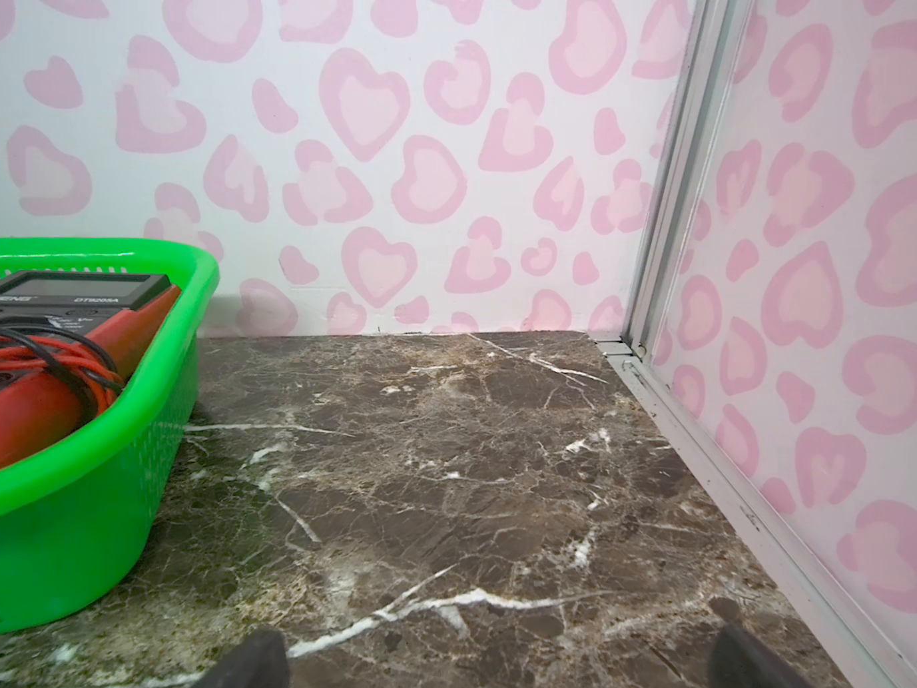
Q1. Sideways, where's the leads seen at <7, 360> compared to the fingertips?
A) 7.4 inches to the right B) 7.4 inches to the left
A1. B

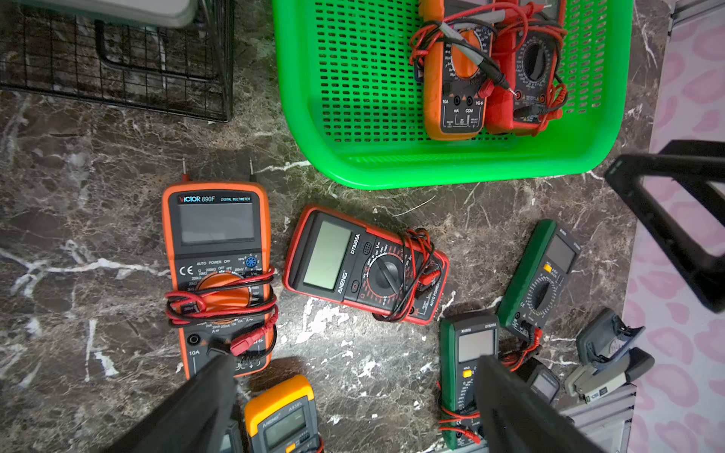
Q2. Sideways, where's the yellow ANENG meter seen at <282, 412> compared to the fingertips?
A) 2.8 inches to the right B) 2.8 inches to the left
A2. B

